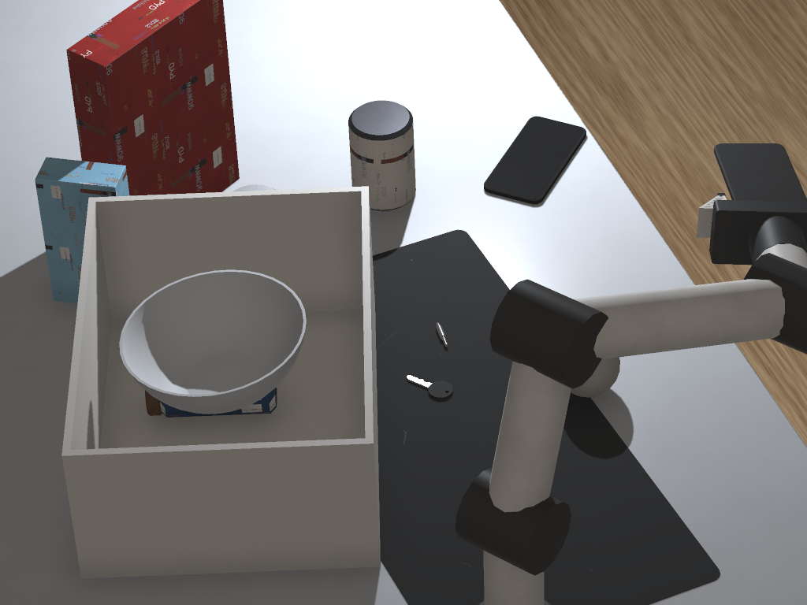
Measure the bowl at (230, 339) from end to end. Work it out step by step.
True span ≈ 19.1 cm
Edges: (122, 359), (305, 326)
Span in the image = √((305 - 122)² + (359 - 326)²) = 186 px
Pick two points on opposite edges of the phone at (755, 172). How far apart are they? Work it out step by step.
True span ≈ 7.5 cm
Edges: (722, 172), (795, 172)
Span in the image = 795 - 722 = 73 px
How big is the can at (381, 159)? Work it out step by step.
True span ≈ 12.6 cm
Edges: (379, 101), (384, 210)
Span in the image = √((384 - 379)² + (210 - 101)²) = 109 px
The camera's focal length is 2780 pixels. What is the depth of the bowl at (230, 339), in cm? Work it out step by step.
Distance from the camera = focal length · true span / span in the image = 2780 · 19.1 / 186 = 285.5 cm
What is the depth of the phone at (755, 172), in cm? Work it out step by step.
Distance from the camera = focal length · true span / span in the image = 2780 · 7.5 / 73 = 285.6 cm
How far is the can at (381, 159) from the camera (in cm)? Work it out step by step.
Distance from the camera = focal length · true span / span in the image = 2780 · 12.6 / 109 = 321.4 cm
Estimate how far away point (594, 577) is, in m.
2.759
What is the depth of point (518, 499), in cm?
253.0
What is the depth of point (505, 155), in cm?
327.1
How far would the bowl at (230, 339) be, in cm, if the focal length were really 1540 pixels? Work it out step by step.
Distance from the camera = focal length · true span / span in the image = 1540 · 19.1 / 186 = 158.1 cm
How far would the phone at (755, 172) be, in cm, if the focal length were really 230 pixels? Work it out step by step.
Distance from the camera = focal length · true span / span in the image = 230 · 7.5 / 73 = 23.6 cm
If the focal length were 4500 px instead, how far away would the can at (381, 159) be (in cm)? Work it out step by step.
Distance from the camera = focal length · true span / span in the image = 4500 · 12.6 / 109 = 520.2 cm
